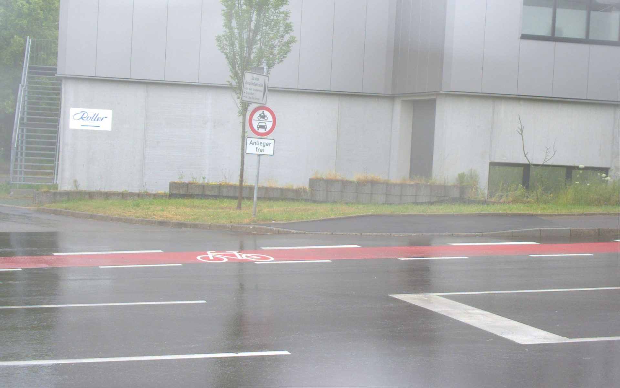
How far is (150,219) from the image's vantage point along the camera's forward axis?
21774 millimetres

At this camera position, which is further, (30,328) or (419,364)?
(30,328)

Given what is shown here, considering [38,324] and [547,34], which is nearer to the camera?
[38,324]

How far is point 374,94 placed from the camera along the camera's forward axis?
3387 centimetres

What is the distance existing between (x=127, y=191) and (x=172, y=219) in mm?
6161

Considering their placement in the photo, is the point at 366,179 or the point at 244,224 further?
the point at 366,179

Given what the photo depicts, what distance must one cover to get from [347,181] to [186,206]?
16.6 feet

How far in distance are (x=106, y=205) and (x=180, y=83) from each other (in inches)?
359

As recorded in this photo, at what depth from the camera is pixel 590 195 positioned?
25474 millimetres

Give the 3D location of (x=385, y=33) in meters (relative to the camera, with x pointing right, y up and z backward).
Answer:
(2.36, 4.72, -33.69)

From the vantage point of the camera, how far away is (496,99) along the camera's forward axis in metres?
29.4

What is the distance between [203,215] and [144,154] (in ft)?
37.0

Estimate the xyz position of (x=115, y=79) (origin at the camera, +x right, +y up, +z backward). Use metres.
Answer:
(-5.63, 3.22, -32.36)

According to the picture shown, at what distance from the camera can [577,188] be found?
28562 mm

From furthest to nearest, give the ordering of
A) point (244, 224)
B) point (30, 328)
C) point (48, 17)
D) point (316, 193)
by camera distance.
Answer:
point (48, 17) > point (316, 193) > point (244, 224) > point (30, 328)

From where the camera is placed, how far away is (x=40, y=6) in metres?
57.9

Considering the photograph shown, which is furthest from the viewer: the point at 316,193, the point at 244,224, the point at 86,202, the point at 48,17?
the point at 48,17

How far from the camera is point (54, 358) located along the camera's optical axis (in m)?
8.11

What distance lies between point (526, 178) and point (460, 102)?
5286 mm

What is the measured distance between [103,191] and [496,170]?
1034cm

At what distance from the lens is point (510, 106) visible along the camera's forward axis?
29.5m

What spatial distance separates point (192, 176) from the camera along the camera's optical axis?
33.2m

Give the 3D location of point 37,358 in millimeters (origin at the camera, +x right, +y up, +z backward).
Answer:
(-1982, -1227, -8118)
